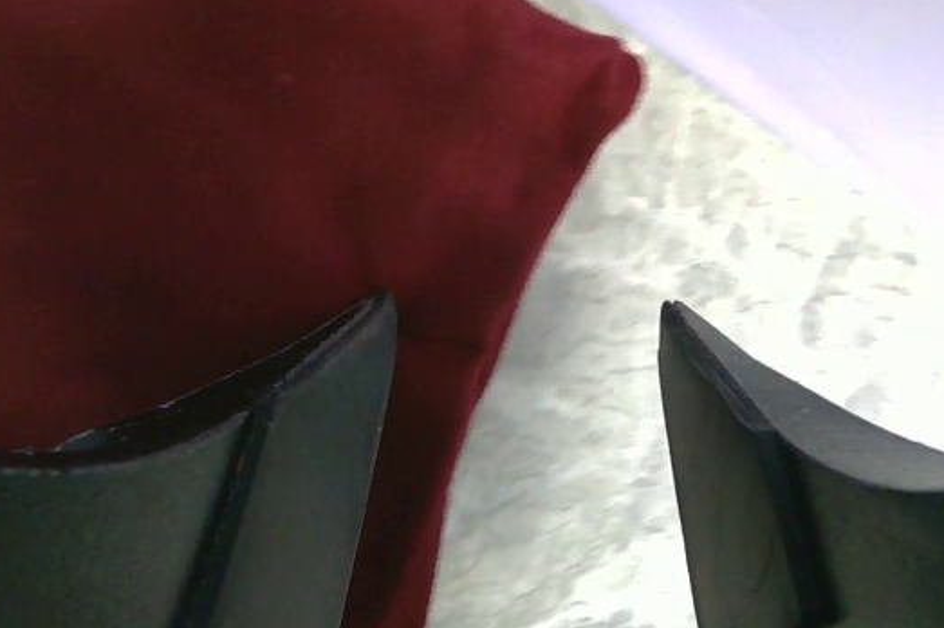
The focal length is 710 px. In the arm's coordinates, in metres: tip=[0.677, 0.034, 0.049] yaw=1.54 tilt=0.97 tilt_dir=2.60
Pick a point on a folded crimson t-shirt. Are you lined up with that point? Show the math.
Folded crimson t-shirt: pixel (215, 118)
Going straight down, the gripper lands at: (475, 298)
Offset right in the image ≈ -0.056 m
Offset up in the image ≈ 0.039 m
Image right, in the arm's axes = (cos(yaw), sin(yaw)) = (cos(1.54), sin(1.54)) = (0.031, 1.000)
Image up, in the arm's axes = (-sin(yaw), cos(yaw)) = (-1.000, 0.031)
Move = offset right × image right + offset up × image up = -0.056 × (0.031, 1.000) + 0.039 × (-1.000, 0.031) = (-0.041, -0.055) m
Target = tip + move = (0.677, 0.034) + (-0.041, -0.055) = (0.636, -0.021) m
Distance to move = √((-0.041)² + (-0.055)²) = 0.069 m
Lined up (within 0.02 m)? 0.069 ≥ 0.02, so no
